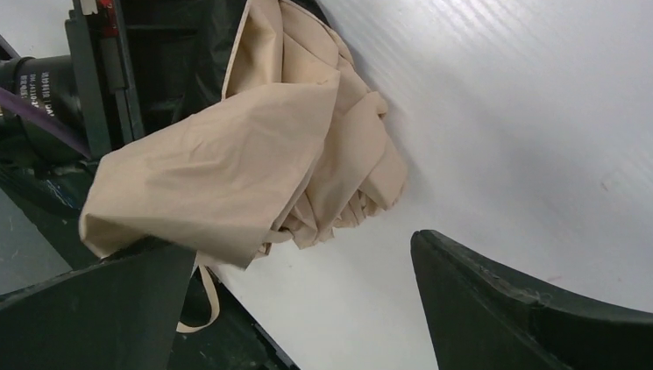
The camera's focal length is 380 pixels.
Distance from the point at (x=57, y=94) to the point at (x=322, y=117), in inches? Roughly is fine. approx. 5in
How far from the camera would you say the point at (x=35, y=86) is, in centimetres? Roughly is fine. approx. 18cm
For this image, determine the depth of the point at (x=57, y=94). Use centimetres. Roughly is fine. approx. 18cm
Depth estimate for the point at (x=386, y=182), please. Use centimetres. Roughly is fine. approx. 20cm
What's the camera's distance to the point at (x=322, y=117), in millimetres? approx. 153mm
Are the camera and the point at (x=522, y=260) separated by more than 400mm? no
